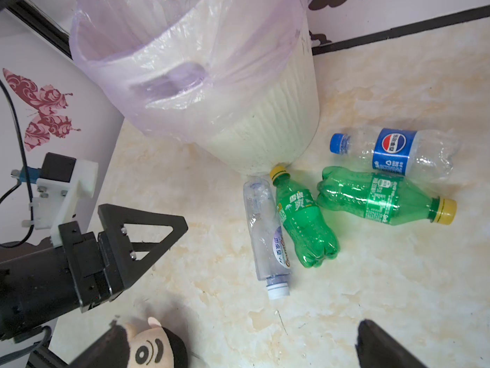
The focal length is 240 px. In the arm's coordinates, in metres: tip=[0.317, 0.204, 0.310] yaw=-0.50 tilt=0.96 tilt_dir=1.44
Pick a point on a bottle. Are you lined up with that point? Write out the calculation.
Bottle: at (315, 241)
Going straight down, the gripper lands at: (334, 313)
Gap right in the image ≈ -0.004 m
Gap up in the image ≈ 0.086 m
Image right, in the arm's axes = (cos(yaw), sin(yaw)) = (cos(-0.50), sin(-0.50)) = (0.878, -0.479)
Image up, in the arm's axes = (-sin(yaw), cos(yaw)) = (0.479, 0.878)
Move = gap right × image right + gap up × image up = -0.004 × (0.878, -0.479) + 0.086 × (0.479, 0.878) = (0.038, 0.077) m
Goal = tip + move = (0.317, 0.204) + (0.038, 0.077) = (0.355, 0.281) m
Distance to move = √(0.038² + 0.077²) = 0.086 m
Lined up (within 0.02 m)? 0.086 ≥ 0.02, so no
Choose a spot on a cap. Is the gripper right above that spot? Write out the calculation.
Cap: at (446, 211)
Going straight down, the gripper lands at: (334, 313)
Gap right in the image ≈ 0.148 m
Gap up in the image ≈ 0.105 m
Image right, in the arm's axes = (cos(yaw), sin(yaw)) = (cos(-0.50), sin(-0.50)) = (0.878, -0.479)
Image up, in the arm's axes = (-sin(yaw), cos(yaw)) = (0.479, 0.878)
Move = gap right × image right + gap up × image up = 0.148 × (0.878, -0.479) + 0.105 × (0.479, 0.878) = (0.180, 0.021) m
Goal = tip + move = (0.317, 0.204) + (0.180, 0.021) = (0.497, 0.225) m
Distance to move = √(0.180² + 0.021²) = 0.181 m
Lined up (within 0.02 m)? 0.181 ≥ 0.02, so no
